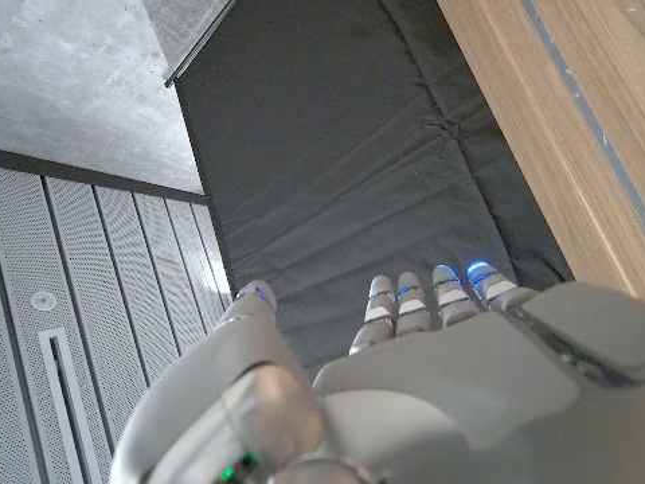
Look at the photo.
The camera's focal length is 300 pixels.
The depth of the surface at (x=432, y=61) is 69.8 cm.
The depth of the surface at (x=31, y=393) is 99.3 cm.
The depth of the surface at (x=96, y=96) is 117.0 cm.
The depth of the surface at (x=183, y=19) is 105.9 cm.
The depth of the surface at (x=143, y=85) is 121.1 cm.
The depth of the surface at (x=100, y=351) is 121.3 cm.
